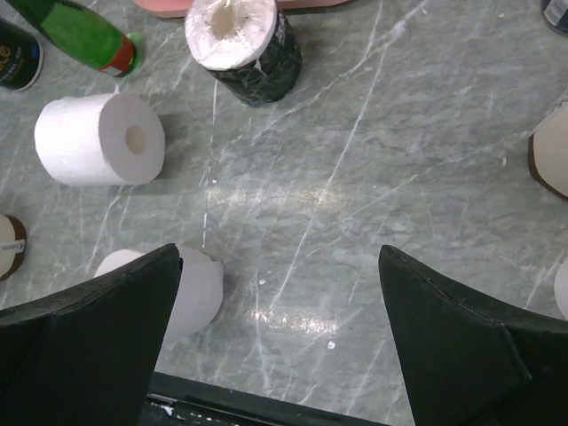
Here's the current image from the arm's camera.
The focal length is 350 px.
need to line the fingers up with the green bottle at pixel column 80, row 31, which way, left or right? left
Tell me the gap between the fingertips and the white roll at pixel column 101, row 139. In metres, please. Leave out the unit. 0.322
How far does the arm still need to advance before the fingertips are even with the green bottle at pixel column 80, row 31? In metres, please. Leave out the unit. 0.361
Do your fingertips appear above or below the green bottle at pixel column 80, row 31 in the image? below
